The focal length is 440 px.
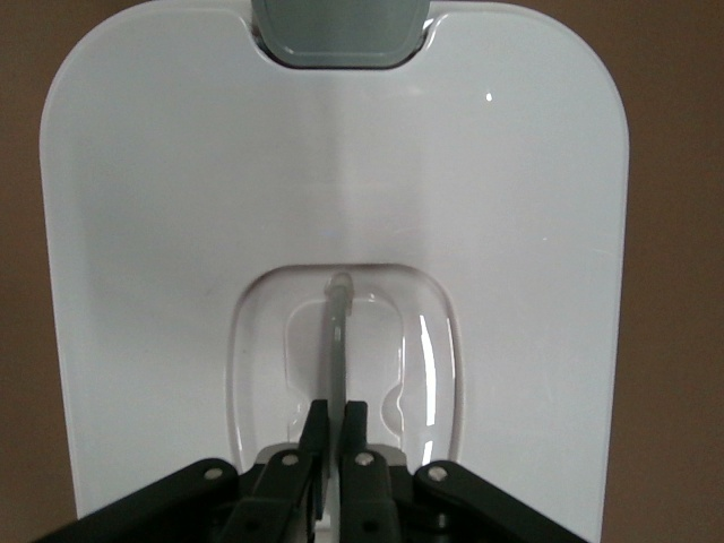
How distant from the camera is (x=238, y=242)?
17.5cm

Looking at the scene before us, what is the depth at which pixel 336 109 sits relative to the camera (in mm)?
167

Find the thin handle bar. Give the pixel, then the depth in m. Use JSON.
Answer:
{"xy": [336, 329], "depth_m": 0.172}

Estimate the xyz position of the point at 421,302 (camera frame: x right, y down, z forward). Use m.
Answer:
(0.024, 0.011, 0.187)

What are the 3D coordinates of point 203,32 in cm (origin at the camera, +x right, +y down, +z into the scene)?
(-6.0, -9.0, 16.1)

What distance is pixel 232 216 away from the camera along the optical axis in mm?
173

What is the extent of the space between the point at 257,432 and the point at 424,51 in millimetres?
172

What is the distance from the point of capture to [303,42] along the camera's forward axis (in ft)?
0.524

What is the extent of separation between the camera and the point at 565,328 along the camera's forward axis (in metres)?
0.189

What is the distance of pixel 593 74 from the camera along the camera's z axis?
6.72 inches

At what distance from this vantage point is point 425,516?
10.6 cm

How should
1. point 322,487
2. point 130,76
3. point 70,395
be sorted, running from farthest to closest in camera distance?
1. point 70,395
2. point 130,76
3. point 322,487

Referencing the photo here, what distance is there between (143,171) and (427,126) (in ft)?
0.365

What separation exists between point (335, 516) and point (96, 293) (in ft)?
0.415

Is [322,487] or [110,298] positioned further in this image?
[110,298]

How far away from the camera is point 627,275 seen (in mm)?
222

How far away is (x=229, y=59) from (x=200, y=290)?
0.089 m

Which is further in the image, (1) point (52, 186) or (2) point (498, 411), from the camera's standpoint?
(2) point (498, 411)
